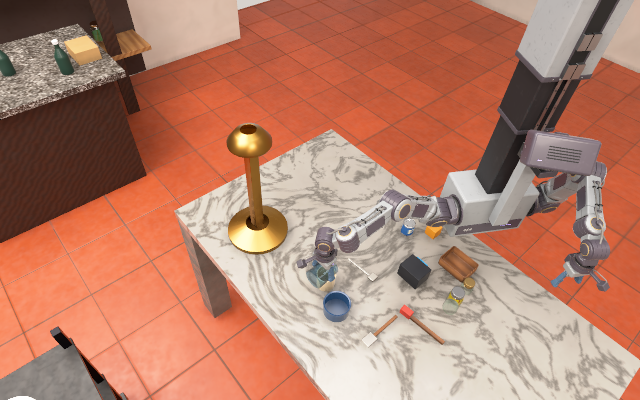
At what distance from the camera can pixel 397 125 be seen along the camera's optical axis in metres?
3.813

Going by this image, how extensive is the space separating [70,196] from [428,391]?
2.625m

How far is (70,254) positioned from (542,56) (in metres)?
2.820

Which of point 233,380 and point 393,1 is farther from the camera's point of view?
point 393,1

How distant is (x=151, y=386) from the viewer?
223.9 cm

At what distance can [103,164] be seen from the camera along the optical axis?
2951mm

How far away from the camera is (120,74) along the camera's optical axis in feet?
8.544

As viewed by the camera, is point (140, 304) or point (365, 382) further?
point (140, 304)

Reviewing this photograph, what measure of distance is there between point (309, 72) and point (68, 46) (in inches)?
88.83

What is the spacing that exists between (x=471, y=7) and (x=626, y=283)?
160.61 inches

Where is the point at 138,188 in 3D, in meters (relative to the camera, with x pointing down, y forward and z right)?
(-0.085, 3.167, -1.338)

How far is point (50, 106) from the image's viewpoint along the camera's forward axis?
2491mm

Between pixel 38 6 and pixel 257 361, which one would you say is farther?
pixel 38 6

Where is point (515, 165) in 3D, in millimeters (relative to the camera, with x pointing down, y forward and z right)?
(-116, 1447, 659)

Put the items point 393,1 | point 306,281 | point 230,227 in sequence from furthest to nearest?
point 393,1, point 230,227, point 306,281

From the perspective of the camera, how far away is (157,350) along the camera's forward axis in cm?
236.7

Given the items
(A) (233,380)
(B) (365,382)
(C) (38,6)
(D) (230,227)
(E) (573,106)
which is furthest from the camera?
(E) (573,106)

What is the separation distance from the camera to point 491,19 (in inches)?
209.80

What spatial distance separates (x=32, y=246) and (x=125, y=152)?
839 millimetres

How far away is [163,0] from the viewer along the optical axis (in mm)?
3924

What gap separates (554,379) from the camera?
59.31 inches

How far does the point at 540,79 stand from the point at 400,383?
105.5cm

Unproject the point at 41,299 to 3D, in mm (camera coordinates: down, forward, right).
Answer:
(588, 2539, -1646)
